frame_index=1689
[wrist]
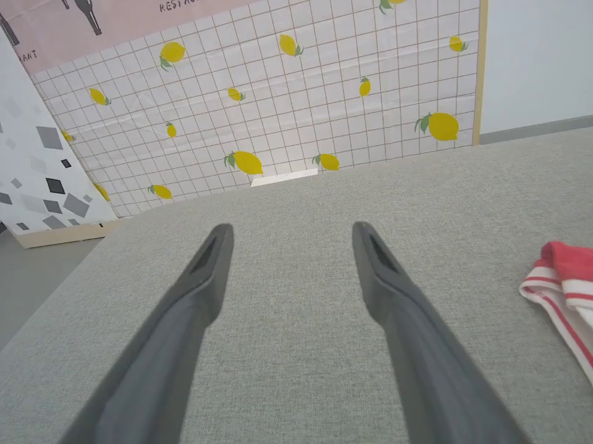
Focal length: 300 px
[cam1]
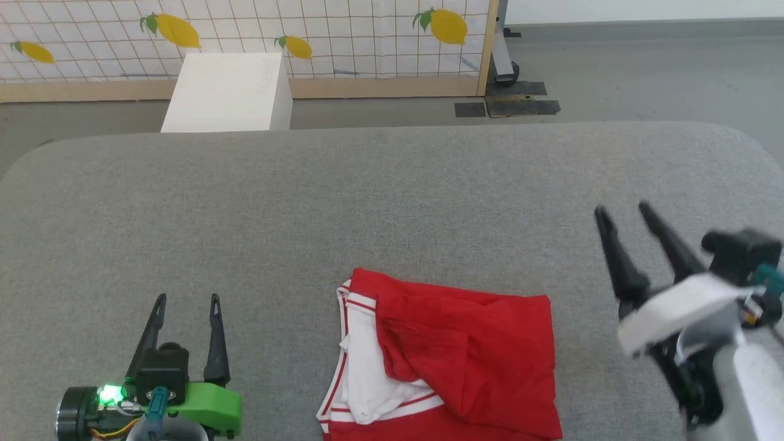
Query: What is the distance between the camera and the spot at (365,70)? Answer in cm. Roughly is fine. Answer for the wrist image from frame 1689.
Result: Approximately 81cm.
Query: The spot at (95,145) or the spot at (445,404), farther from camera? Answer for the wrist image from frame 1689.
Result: The spot at (95,145).
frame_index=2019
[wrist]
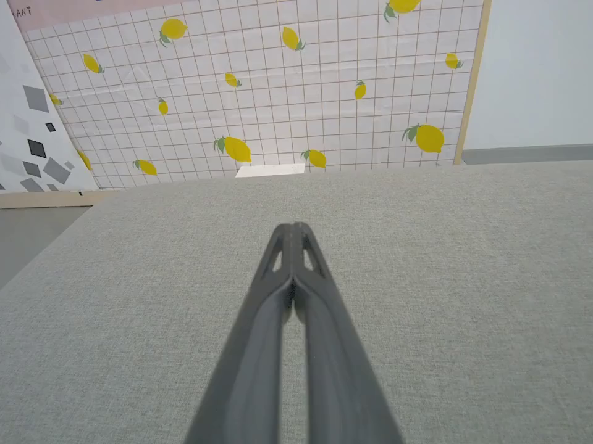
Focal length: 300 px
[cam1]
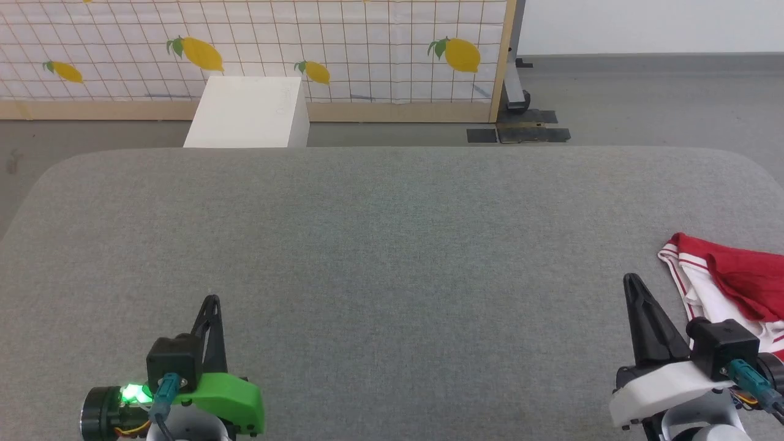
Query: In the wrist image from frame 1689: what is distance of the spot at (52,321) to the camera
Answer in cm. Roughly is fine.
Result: Approximately 32cm.
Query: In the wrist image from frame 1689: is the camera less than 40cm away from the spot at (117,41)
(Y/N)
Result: N.
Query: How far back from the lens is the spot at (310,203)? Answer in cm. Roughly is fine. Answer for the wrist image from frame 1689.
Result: Approximately 37cm.
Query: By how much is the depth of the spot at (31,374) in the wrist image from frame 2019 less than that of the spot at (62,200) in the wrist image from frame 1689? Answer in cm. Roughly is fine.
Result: 91cm.
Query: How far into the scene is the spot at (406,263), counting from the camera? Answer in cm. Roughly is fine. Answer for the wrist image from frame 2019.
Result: Approximately 29cm.
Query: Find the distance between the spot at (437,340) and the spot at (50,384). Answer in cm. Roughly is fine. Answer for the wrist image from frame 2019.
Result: Approximately 30cm.
